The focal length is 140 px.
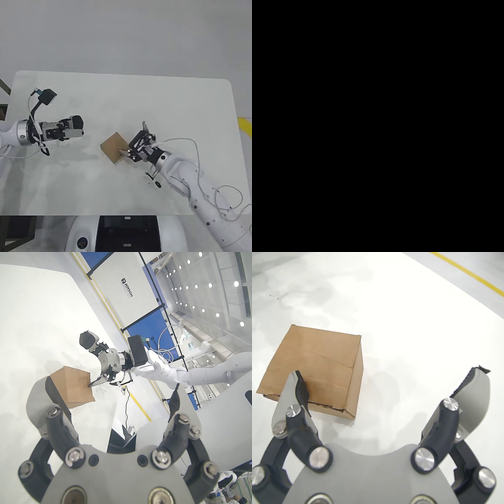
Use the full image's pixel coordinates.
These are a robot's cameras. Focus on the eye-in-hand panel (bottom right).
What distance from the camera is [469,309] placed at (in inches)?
11.05

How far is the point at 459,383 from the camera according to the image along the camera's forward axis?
0.735 ft

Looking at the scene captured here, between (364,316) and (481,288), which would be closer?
(364,316)

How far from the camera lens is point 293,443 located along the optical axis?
6.9 centimetres

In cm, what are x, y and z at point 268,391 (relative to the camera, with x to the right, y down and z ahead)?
(-9.5, 1.2, 11.6)

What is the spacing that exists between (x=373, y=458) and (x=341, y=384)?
0.078 metres

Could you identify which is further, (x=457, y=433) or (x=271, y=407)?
(x=271, y=407)

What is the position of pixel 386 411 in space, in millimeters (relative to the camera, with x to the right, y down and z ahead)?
(9, 48, 204)

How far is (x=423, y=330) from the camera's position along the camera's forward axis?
255 millimetres

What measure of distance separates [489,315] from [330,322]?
333mm

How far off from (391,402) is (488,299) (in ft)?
5.650

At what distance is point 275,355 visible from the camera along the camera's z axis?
127mm

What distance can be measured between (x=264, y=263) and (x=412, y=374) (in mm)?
460

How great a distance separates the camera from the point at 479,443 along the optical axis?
19.6 cm

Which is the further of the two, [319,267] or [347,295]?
[319,267]

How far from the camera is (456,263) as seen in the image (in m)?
1.504

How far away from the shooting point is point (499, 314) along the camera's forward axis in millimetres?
1208
